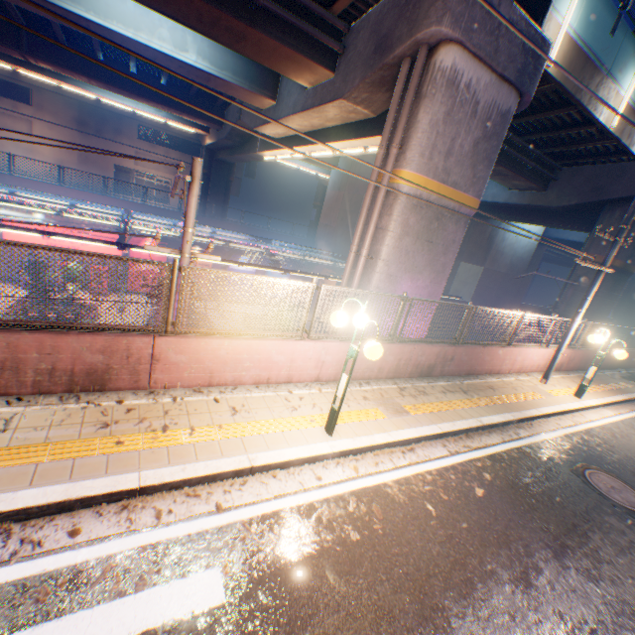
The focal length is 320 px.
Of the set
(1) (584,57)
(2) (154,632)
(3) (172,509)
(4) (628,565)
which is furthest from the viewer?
(1) (584,57)

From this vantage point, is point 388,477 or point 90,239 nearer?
point 388,477

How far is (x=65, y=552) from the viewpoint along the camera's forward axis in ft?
10.3

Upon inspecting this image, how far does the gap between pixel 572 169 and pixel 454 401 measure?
16.0m

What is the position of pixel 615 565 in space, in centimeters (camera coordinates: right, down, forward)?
(440, 365, 469)

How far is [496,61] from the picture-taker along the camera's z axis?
7844mm

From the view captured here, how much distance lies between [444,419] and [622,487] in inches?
150

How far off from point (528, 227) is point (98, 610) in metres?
32.6

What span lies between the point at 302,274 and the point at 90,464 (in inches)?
529

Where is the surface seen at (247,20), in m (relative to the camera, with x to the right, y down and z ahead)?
(-1.92, -8.17, 8.73)

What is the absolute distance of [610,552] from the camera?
4898mm

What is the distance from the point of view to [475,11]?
7.11m

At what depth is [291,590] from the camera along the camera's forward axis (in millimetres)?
3309

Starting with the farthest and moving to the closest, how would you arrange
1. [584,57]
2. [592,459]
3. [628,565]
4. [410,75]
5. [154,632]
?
[584,57]
[410,75]
[592,459]
[628,565]
[154,632]

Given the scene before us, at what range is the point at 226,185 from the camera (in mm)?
34531

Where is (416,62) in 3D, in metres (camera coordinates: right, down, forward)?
(2.36, -6.11, 7.59)

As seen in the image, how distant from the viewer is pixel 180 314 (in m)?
5.13

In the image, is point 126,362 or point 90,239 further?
point 90,239

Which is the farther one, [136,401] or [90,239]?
[90,239]

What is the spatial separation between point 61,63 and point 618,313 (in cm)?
6820

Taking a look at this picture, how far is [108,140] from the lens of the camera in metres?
37.2

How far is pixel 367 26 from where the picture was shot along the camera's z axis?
887cm

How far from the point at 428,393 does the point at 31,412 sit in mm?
7725
